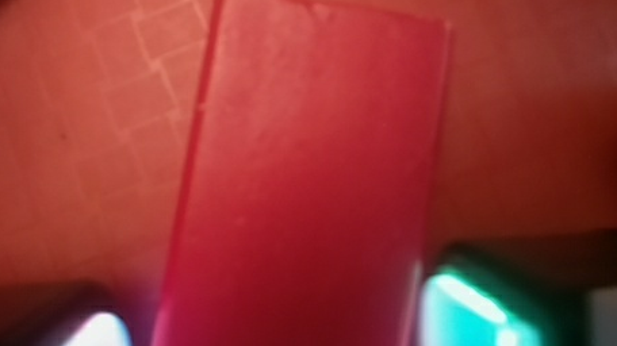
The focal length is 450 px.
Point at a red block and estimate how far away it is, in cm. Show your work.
Position in the image: (298, 237)
Endpoints: (175, 224), (419, 264)
Apparent span = √((419 - 175)² + (264 - 224)²) = 247 px
Real span ≈ 2.8 cm
Depth = focal length × real span / apparent span = 450 × 2.8 / 247 = 5.1 cm
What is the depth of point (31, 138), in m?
0.068
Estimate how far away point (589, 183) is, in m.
0.064
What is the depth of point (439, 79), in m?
0.051
